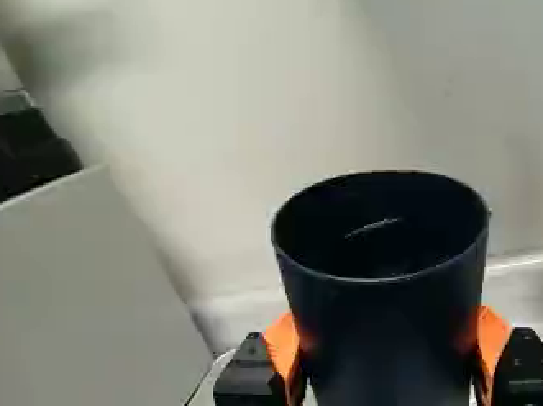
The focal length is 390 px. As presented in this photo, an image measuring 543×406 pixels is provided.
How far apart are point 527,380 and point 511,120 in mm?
361

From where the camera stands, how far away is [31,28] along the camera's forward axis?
1.774 ft

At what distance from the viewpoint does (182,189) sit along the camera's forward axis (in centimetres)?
55.5

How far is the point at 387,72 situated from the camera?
1.349 feet

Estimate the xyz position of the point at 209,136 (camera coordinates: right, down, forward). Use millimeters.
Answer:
(-68, -76, 514)

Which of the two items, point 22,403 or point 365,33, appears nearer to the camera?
point 22,403

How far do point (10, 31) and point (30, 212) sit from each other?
9.84 inches

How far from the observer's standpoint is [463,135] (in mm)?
402

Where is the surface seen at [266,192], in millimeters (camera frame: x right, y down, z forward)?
(-4, -12, 514)

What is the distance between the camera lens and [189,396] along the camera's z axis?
1.718 ft

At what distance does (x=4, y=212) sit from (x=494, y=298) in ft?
1.651

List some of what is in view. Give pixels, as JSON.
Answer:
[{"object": "dark blue cup", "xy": [396, 375]}]

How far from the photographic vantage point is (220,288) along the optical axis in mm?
597

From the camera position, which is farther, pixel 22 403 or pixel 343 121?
pixel 343 121

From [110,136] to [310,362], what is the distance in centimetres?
49.9

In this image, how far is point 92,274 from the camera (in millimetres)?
458

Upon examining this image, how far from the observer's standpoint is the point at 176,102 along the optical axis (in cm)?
51.3

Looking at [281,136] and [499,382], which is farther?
[281,136]
